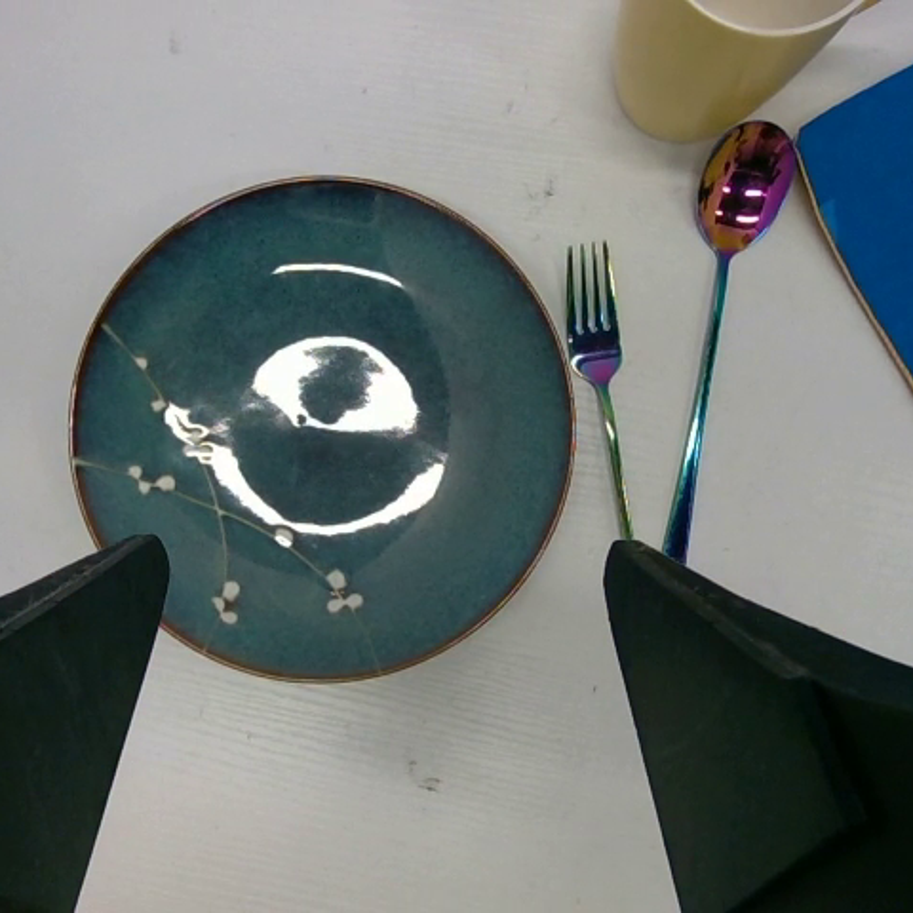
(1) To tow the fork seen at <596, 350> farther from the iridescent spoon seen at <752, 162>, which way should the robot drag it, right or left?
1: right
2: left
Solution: 2
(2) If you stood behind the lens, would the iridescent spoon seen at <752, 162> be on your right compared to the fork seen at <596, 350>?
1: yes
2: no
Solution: 1
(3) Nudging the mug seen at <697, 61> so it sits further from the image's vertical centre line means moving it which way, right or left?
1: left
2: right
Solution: 2
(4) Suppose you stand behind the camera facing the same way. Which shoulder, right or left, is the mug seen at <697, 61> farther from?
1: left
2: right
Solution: 1
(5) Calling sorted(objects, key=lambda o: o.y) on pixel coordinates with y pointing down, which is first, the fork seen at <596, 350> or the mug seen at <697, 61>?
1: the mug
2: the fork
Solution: 1
